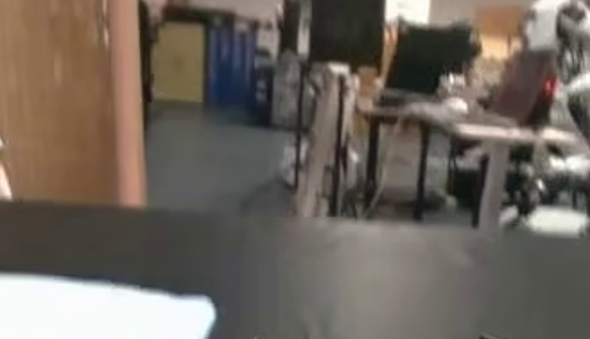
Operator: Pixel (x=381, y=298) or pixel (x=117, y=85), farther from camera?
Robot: pixel (x=117, y=85)
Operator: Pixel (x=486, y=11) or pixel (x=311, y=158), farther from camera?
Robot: pixel (x=486, y=11)
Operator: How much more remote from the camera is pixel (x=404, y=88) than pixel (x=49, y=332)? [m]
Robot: 2.94
